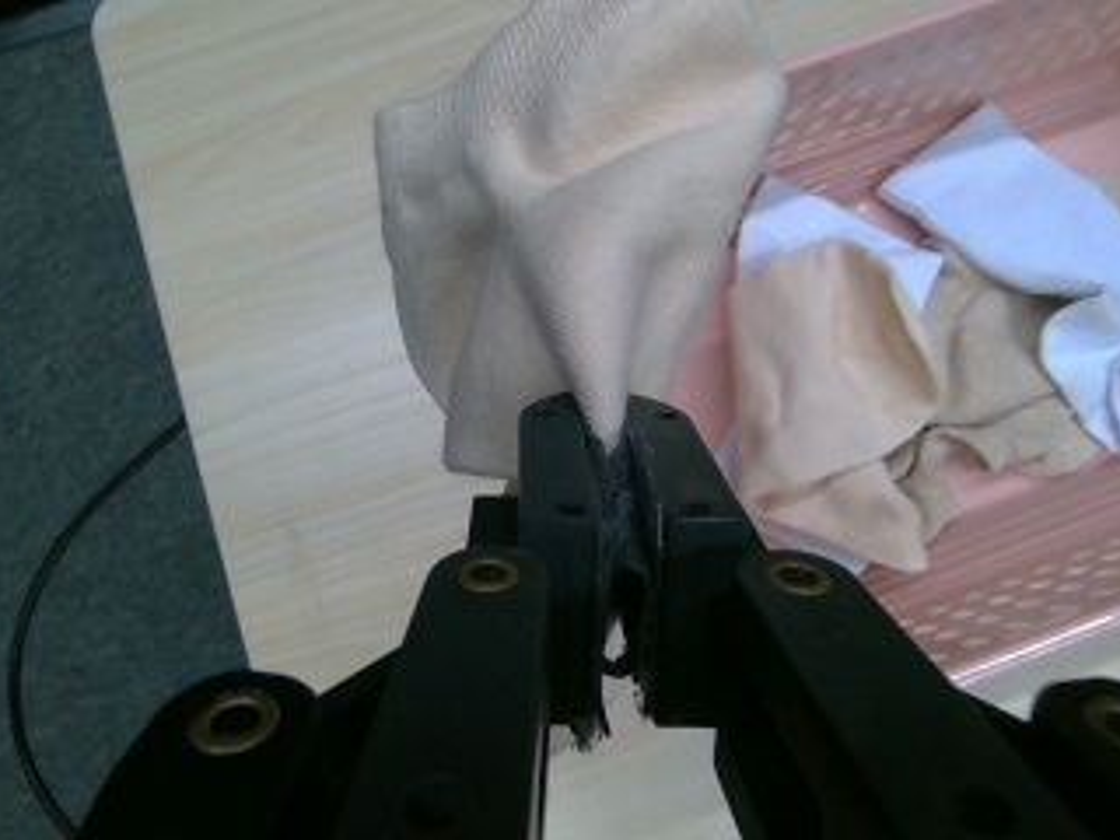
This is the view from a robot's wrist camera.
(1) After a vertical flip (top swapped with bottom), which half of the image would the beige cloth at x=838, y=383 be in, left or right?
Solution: right
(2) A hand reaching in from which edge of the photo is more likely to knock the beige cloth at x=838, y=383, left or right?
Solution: right
